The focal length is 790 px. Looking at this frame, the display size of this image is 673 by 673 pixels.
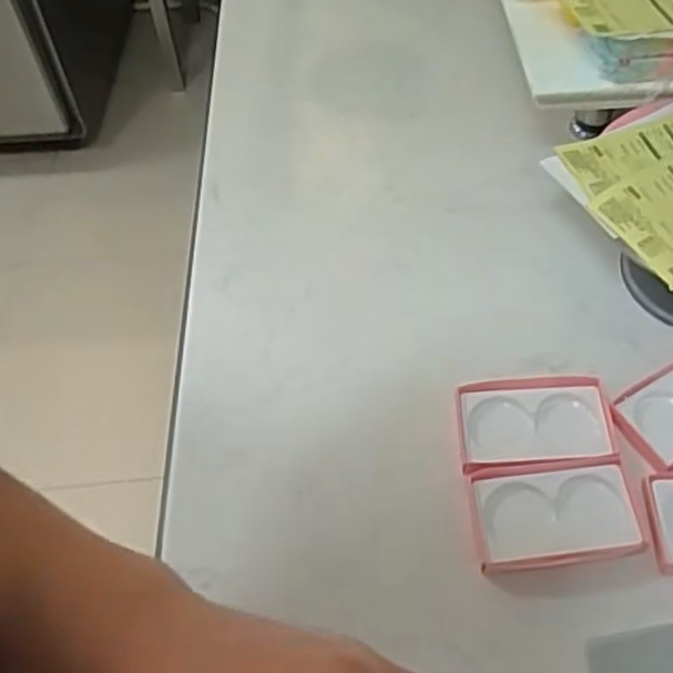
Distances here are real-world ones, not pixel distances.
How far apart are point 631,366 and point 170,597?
0.590 metres

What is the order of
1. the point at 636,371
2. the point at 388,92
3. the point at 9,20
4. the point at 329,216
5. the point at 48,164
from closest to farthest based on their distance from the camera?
1. the point at 636,371
2. the point at 329,216
3. the point at 388,92
4. the point at 9,20
5. the point at 48,164

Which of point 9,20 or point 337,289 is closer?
point 337,289

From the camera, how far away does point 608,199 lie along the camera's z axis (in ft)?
2.348

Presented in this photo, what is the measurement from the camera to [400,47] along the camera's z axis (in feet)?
3.692

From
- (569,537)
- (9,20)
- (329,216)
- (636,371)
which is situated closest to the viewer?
(569,537)

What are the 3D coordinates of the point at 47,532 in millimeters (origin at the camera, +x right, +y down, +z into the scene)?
(-110, 75, 343)

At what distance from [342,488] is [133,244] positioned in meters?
1.480

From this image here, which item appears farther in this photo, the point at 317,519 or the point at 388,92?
the point at 388,92

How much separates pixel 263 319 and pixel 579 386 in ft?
1.093

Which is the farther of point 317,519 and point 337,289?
point 337,289

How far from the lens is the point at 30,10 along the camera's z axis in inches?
75.04

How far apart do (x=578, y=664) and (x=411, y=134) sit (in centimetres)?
65.6

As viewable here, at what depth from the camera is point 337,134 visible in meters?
1.025

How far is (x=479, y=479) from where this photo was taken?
71.5 cm

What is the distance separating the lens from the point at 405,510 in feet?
2.342

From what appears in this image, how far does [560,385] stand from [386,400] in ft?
0.564

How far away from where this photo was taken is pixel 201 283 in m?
0.872

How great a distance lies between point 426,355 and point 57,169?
182.5cm

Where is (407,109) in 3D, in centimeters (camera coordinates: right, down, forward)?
(9.6, -30.6, 103.8)

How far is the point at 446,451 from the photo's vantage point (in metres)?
0.743

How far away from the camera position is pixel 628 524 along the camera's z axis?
67.3 centimetres

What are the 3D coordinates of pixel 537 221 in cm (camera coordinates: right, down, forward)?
(24.3, -13.9, 92.6)
